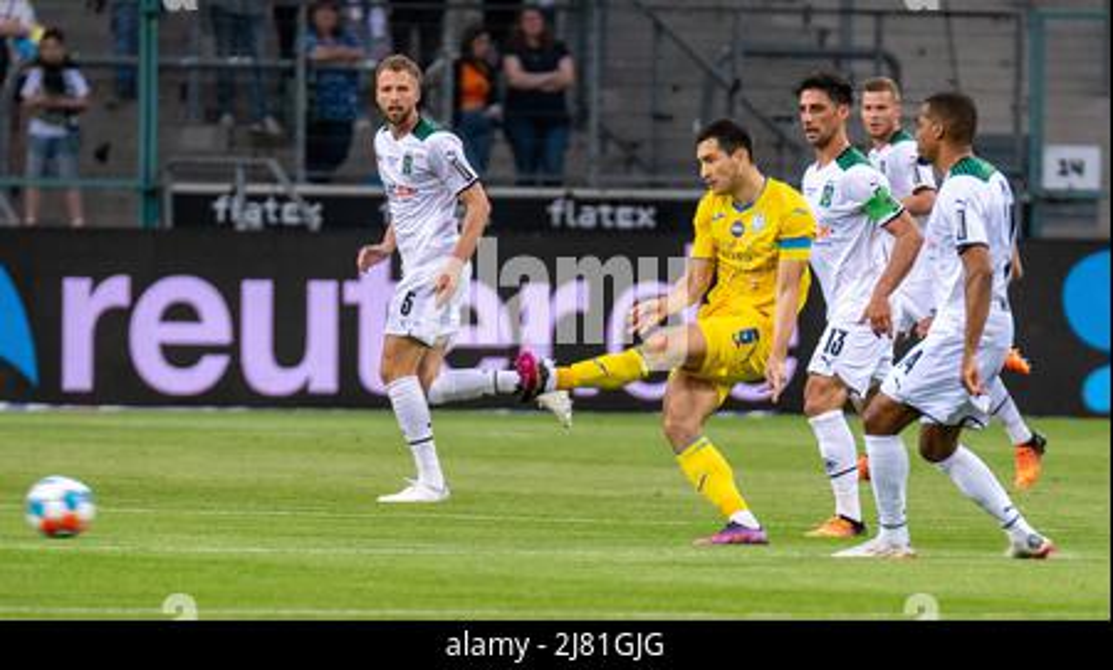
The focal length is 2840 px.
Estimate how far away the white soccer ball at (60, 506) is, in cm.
1331.2
